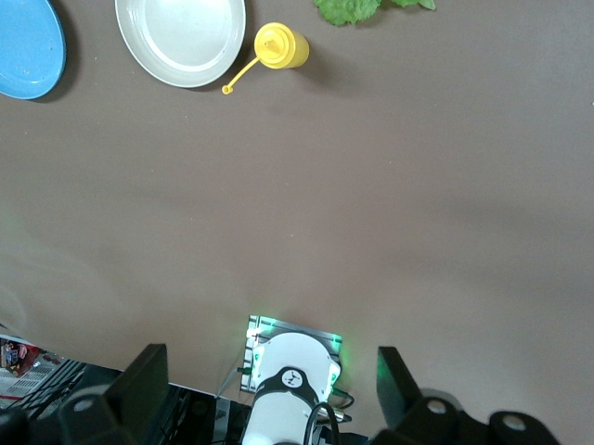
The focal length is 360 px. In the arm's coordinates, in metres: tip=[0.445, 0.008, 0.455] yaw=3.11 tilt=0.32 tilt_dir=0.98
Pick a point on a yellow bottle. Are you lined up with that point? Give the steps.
Yellow bottle: at (281, 48)
Where the gripper would land: (337, 156)
Offset right in the image ≈ -0.055 m
Offset up in the image ≈ 0.149 m
Image right, in the arm's axes = (cos(yaw), sin(yaw)) = (cos(3.11), sin(3.11)) = (-1.000, 0.032)
Image up, in the arm's axes = (-sin(yaw), cos(yaw)) = (-0.032, -1.000)
Move = offset right × image right + offset up × image up = -0.055 × (-1.000, 0.032) + 0.149 × (-0.032, -1.000) = (0.050, -0.151) m
Goal = tip + move = (0.445, 0.008) + (0.050, -0.151) = (0.495, -0.143) m
Distance to move = √(0.050² + (-0.151)²) = 0.159 m
Lined up (within 0.02 m)? 0.159 ≥ 0.02, so no
